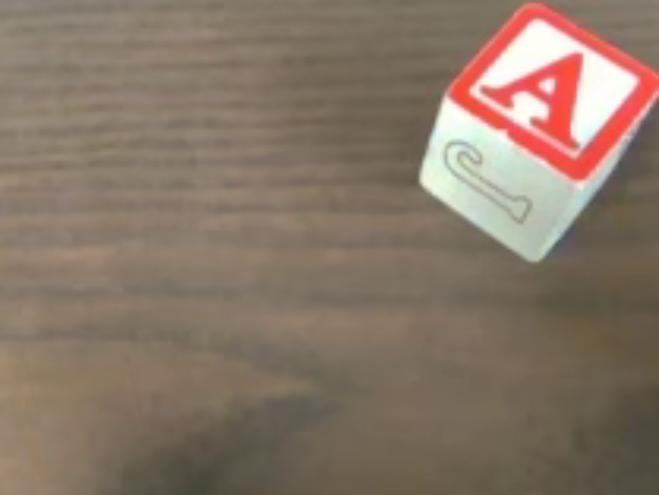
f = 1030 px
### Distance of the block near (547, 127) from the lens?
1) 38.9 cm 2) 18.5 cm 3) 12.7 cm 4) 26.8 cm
2) 18.5 cm

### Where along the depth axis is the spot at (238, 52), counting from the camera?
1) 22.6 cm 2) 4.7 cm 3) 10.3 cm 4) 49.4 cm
1) 22.6 cm

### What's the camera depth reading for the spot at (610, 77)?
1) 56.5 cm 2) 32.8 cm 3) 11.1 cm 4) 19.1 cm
4) 19.1 cm

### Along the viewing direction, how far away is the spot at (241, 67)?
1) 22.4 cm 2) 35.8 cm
1) 22.4 cm

